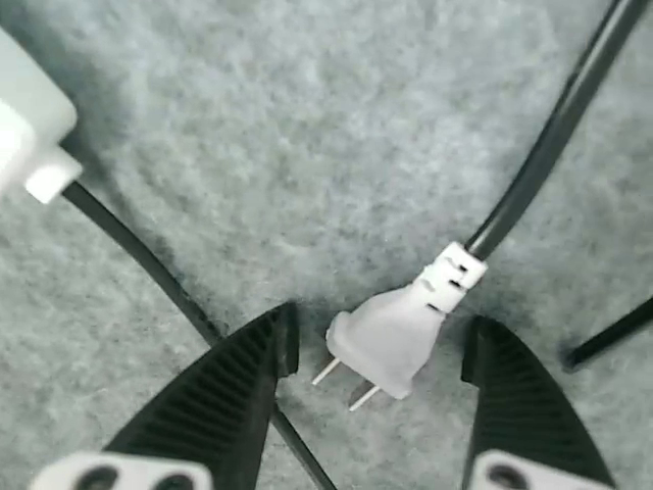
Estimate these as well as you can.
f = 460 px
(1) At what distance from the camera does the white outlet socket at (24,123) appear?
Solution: Maybe 0.098 m.
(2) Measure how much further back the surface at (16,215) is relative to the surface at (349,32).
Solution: Looks like 0.029 m.
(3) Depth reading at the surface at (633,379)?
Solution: Approximately 0.129 m.
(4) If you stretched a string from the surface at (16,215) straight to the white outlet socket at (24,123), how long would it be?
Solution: I get 0.035 m.
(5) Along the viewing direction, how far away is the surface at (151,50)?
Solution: Its depth is about 0.099 m.
